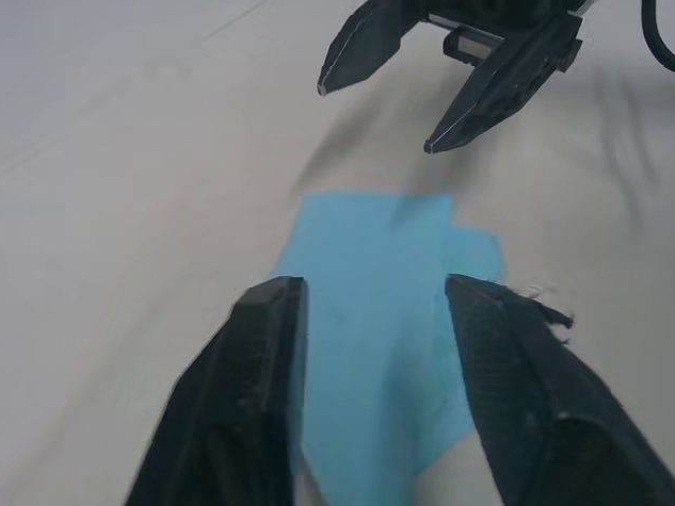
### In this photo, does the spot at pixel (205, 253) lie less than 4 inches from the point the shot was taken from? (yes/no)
no

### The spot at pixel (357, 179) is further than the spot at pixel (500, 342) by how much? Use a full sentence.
The depth of the spot at pixel (357, 179) exceeds that of the spot at pixel (500, 342) by 5.3 inches.

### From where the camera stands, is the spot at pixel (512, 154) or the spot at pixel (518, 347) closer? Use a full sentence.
Checking the spot at pixel (512, 154) against the spot at pixel (518, 347), the one with less depth is the spot at pixel (518, 347).

